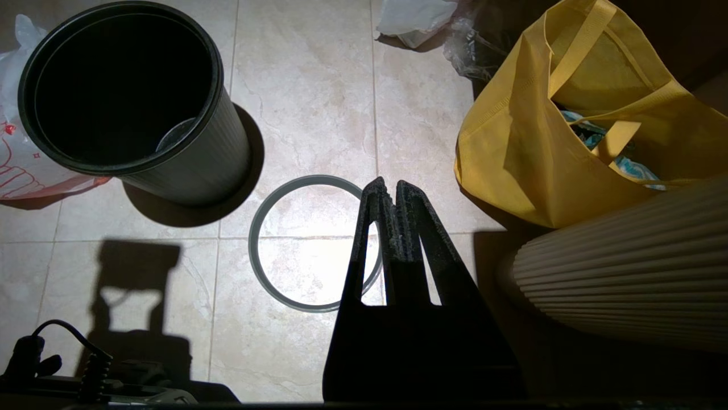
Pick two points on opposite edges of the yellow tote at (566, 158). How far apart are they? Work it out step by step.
Actual size ≈ 28.7 cm
Opposite edges: (511, 213), (662, 65)
Size in the image = √((662 - 511)² + (213 - 65)²) = 211 px
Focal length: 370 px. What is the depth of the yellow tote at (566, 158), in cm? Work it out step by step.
Depth = focal length · actual size / size in the image = 370 · 28.7 / 211 = 50.3 cm
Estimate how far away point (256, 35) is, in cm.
82.5
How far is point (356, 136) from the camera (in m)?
0.75
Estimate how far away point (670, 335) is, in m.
0.38
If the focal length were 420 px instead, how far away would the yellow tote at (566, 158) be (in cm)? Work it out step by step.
Depth = focal length · actual size / size in the image = 420 · 28.7 / 211 = 57.1 cm
